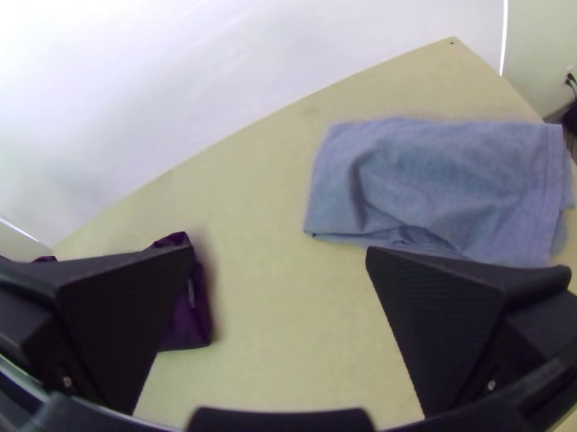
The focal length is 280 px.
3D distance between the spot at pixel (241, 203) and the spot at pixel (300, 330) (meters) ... 0.199
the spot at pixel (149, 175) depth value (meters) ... 0.675
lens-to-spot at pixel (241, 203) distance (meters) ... 0.397
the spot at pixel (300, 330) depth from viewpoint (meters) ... 0.293
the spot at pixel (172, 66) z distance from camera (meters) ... 0.437
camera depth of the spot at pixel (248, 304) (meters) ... 0.331
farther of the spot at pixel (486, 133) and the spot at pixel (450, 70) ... spot at pixel (450, 70)
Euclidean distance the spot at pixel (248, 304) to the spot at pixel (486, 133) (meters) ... 0.342
